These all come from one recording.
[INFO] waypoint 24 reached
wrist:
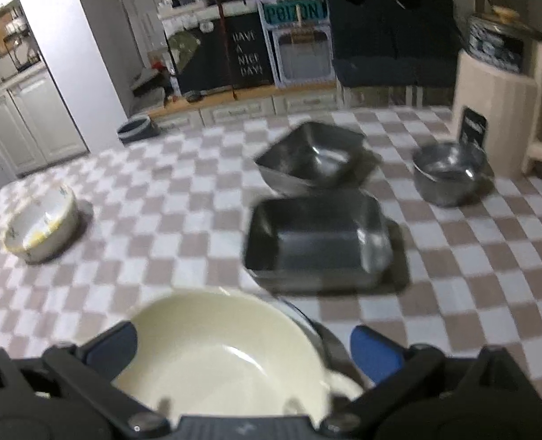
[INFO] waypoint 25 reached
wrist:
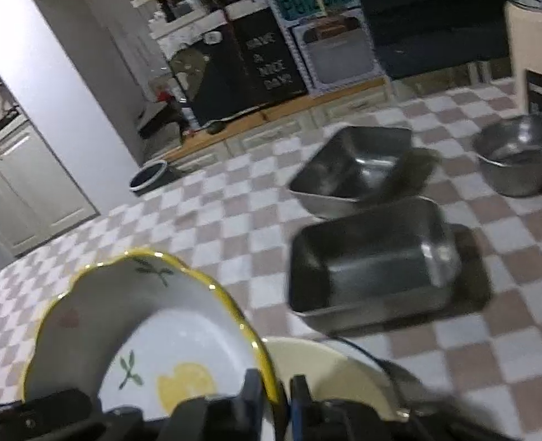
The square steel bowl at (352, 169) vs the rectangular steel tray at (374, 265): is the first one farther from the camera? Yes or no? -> Yes
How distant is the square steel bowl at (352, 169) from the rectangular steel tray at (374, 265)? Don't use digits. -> Sixteen centimetres
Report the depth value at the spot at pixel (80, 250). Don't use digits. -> Sixty-four centimetres
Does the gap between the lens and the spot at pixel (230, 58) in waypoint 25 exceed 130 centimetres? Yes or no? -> Yes
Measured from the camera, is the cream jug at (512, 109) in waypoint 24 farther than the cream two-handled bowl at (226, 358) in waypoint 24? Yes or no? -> Yes
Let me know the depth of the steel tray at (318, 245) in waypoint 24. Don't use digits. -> Thirty-five centimetres
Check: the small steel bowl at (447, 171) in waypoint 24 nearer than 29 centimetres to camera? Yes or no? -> No
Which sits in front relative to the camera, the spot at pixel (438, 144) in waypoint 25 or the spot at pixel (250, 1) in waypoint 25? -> The spot at pixel (438, 144) in waypoint 25
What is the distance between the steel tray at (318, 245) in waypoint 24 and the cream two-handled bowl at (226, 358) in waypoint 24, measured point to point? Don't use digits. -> Fifteen centimetres
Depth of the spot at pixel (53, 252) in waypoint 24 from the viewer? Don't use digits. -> Forty-one centimetres
